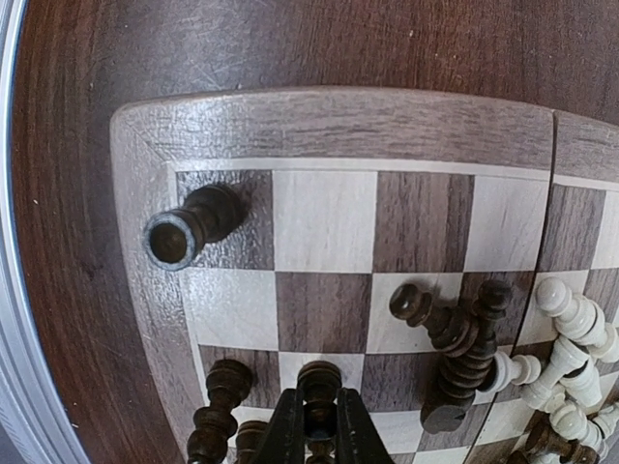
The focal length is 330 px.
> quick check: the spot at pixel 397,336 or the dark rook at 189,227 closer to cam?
The dark rook at 189,227
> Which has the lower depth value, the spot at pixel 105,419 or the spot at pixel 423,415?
The spot at pixel 423,415
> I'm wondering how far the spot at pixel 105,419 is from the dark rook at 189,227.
Approximately 19.6 cm
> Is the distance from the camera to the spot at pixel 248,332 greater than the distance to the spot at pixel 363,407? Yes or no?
Yes
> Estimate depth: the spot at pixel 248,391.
Approximately 10.7 cm
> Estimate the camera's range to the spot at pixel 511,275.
Approximately 9.6 cm
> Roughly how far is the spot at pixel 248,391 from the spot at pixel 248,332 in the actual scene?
Approximately 2.4 cm
